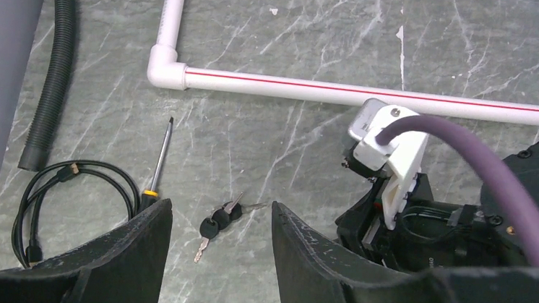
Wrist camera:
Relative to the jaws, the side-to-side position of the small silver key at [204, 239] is 30 mm left.
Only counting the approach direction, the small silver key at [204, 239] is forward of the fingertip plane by 90 mm.
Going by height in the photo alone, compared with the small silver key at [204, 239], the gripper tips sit higher.
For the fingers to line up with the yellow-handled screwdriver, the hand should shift 90 mm left.
